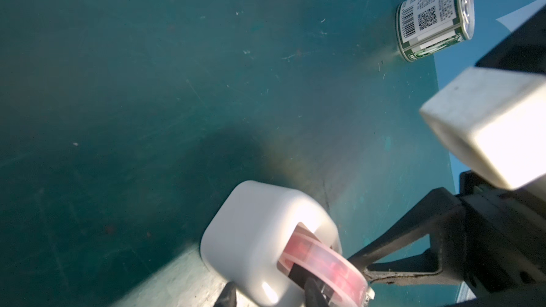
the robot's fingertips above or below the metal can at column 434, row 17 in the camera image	Below.
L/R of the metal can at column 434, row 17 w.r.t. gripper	Right.
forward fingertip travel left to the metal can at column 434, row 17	20.7 cm.
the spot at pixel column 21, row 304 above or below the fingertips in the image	Below.
